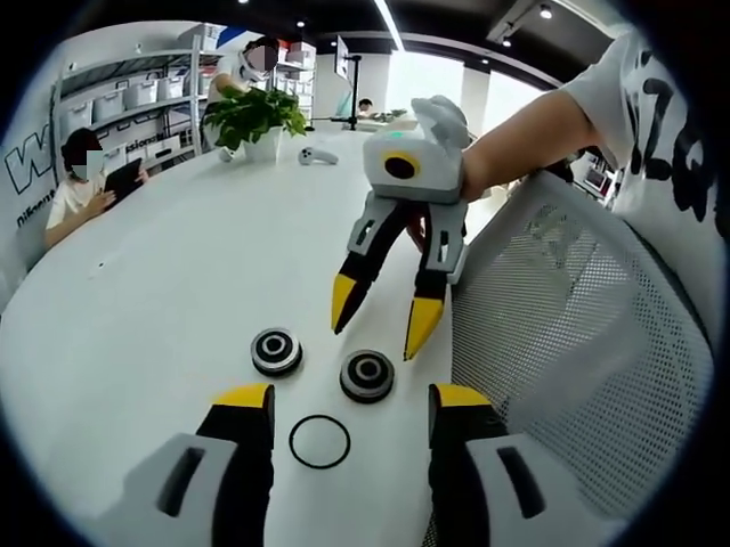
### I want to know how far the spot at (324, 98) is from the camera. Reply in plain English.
I'd estimate 4054 millimetres.

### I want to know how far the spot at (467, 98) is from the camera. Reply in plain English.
I'd estimate 3721 millimetres.

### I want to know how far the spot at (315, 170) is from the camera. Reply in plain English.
I'd estimate 648 millimetres.

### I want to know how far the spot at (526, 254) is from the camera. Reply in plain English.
I'd estimate 226 millimetres.

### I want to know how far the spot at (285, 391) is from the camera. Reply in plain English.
I'd estimate 174 millimetres.

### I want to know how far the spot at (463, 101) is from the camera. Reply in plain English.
I'd estimate 3787 millimetres.

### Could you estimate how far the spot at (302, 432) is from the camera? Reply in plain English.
Roughly 149 millimetres.

